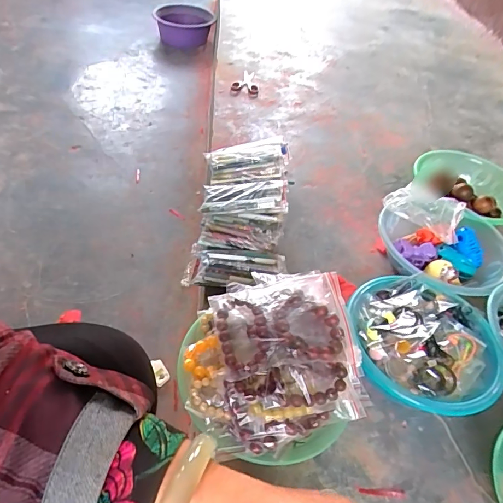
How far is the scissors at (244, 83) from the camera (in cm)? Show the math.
Edges: (230, 87), (259, 87)
Real span across the line of sight ≈ 8.7 cm
Span in pixels = 259 − 230 = 29 px
Focal length ≈ 410 px
Distance from the camera = focal length × real span / span in pixels = 410 × 8.7 / 29 = 123.0 cm
